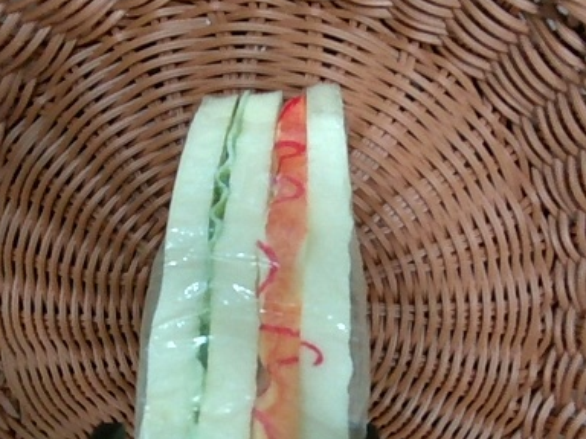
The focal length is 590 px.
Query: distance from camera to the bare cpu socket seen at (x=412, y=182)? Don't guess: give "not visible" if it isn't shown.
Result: not visible
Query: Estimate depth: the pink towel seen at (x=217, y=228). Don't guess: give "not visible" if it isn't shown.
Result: not visible
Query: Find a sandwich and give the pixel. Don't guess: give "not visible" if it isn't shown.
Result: (x=251, y=328)
